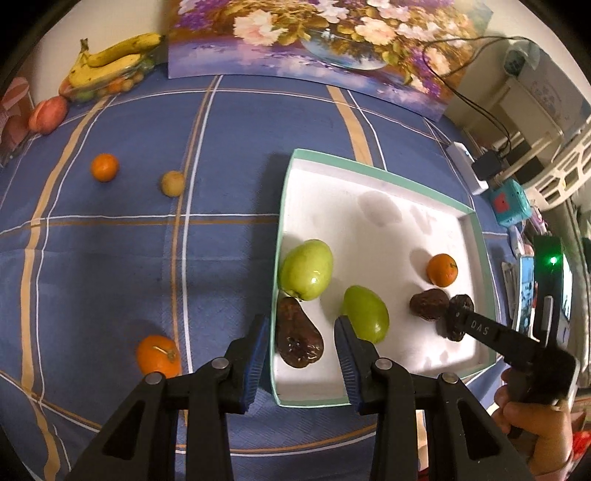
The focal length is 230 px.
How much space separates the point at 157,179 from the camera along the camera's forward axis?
0.192 meters

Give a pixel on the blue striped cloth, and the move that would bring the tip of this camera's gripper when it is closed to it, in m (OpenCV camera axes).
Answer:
[129, 241], offset (-0.156, -0.052, 0.036)

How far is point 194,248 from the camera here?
0.182 metres

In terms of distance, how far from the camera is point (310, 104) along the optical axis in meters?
0.283

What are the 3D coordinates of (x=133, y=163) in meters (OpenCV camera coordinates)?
(-0.187, -0.109, 0.190)

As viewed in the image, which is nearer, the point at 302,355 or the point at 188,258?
the point at 302,355

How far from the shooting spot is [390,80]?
315 mm

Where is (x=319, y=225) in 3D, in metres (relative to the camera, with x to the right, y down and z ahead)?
(0.020, -0.033, 0.217)

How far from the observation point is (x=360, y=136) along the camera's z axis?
0.908ft

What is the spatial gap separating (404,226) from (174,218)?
24.9 centimetres

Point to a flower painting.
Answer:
[314,41]

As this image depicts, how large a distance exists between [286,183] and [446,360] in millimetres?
260

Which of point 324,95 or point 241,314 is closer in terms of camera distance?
point 241,314

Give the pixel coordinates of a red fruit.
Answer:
(48, 117)

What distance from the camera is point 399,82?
0.316 meters

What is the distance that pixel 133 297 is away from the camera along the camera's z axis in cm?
15.4

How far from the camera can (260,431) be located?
143mm

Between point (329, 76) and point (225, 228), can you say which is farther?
point (329, 76)

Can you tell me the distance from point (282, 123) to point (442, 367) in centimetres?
35.7

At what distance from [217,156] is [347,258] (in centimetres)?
17.3
